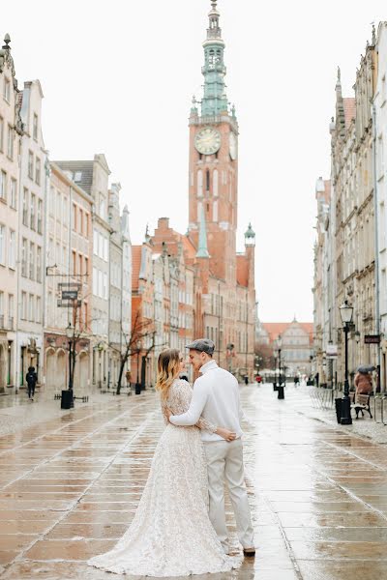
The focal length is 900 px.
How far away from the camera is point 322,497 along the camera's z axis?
10.9 m

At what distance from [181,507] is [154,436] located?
13.6m

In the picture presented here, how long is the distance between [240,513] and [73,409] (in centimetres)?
2703

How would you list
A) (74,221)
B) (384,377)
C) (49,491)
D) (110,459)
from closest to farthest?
(49,491)
(110,459)
(384,377)
(74,221)

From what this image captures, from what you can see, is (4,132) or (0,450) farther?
(4,132)

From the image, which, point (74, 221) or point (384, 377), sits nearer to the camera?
point (384, 377)

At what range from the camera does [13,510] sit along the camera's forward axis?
32.2 feet

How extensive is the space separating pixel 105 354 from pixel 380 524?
6294 centimetres

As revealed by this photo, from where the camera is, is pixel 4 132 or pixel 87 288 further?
pixel 87 288

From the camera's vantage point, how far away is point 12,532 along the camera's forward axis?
8.57 metres

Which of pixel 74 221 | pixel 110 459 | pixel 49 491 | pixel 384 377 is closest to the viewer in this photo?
pixel 49 491

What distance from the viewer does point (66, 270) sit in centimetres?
5959

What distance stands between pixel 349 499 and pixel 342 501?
20 cm

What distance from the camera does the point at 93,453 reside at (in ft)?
53.7

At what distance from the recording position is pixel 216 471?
23.9ft

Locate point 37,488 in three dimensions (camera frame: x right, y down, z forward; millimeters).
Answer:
(-2033, 2587, 11656)

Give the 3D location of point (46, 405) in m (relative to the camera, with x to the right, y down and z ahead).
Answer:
(-5.84, 4.60, 35.66)

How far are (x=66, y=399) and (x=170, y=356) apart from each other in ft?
87.6

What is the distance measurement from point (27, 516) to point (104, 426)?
14766 millimetres

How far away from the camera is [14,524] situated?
8.99 meters

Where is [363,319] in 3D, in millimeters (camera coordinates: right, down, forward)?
(9088, 1579, 47938)

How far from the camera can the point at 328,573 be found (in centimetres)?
685

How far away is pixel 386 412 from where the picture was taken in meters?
30.4
